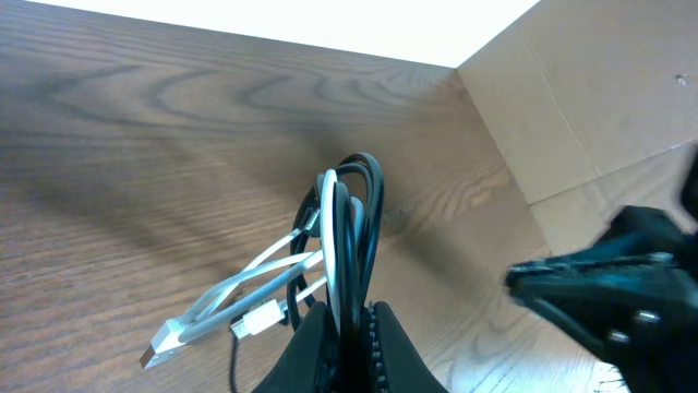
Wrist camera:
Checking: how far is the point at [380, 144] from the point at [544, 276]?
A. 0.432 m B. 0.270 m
A
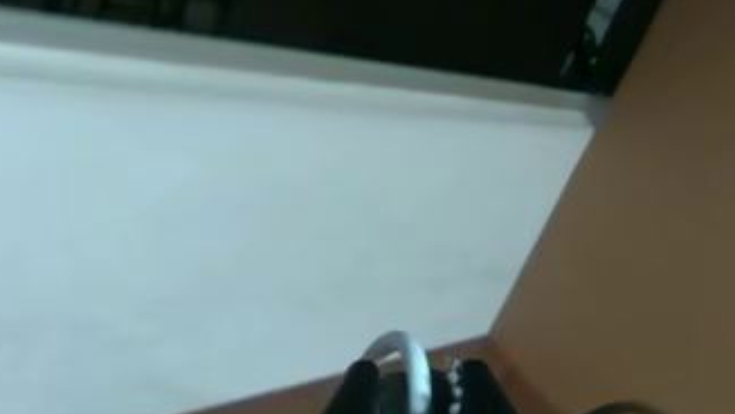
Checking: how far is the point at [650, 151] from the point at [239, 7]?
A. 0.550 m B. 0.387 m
A
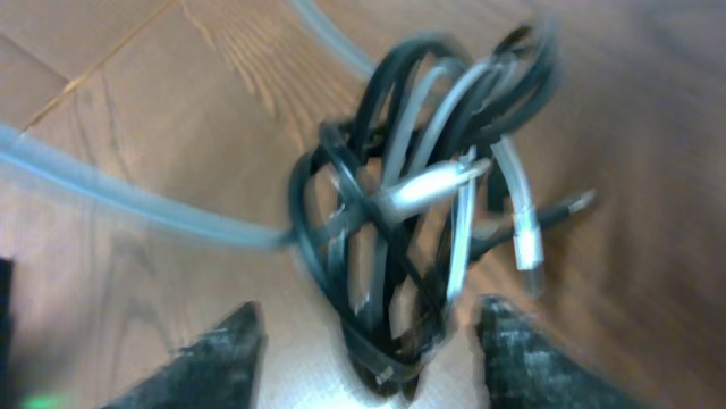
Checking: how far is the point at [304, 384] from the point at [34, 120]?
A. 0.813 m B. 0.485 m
A
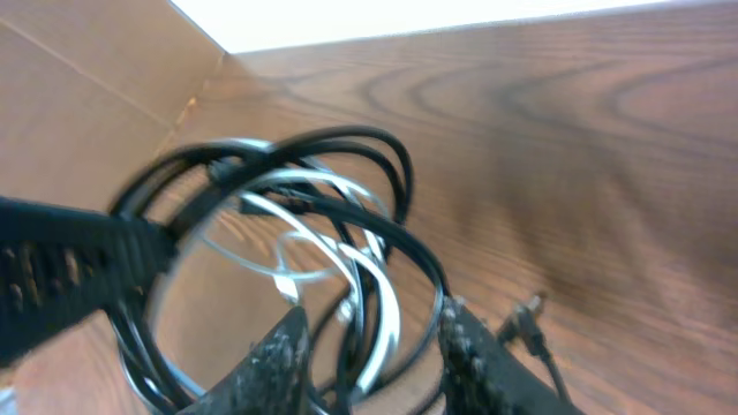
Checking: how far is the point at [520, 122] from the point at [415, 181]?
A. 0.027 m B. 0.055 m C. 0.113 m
C
